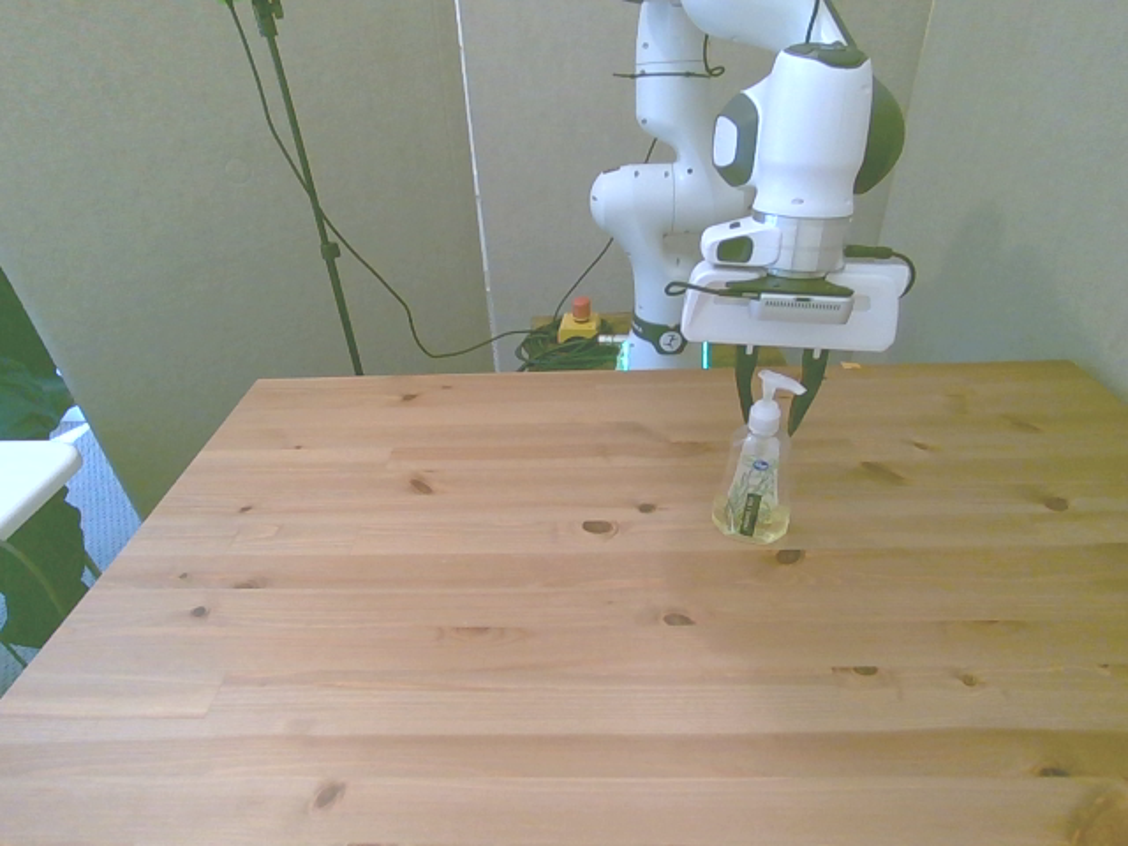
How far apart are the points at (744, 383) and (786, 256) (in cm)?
13.7
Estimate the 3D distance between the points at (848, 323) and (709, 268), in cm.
14.0
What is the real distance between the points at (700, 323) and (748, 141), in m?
0.164
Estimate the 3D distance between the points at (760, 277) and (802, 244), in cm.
5.1
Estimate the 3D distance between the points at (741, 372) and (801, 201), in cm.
17.2
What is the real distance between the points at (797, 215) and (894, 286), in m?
0.118
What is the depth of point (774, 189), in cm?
59.5
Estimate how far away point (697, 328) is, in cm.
66.7
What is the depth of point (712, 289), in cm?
64.9
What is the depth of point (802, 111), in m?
0.556
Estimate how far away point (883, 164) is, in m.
0.658
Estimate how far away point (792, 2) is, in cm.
71.3
